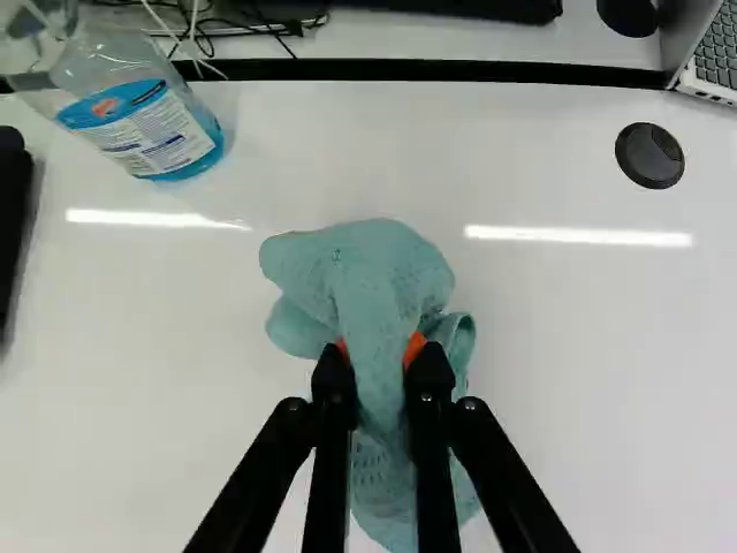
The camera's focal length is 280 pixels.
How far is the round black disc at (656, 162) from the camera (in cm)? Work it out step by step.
Actual size ≈ 9.0 cm
Edge pixels: (623, 129), (676, 182)
Apparent size = √((676 - 623)² + (182 - 129)²) = 75 px
Distance from the camera = focal length × actual size / apparent size = 280 × 9.0 / 75 = 33.6 cm
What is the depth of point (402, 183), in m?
0.322
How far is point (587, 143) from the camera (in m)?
0.330
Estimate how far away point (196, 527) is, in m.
0.265
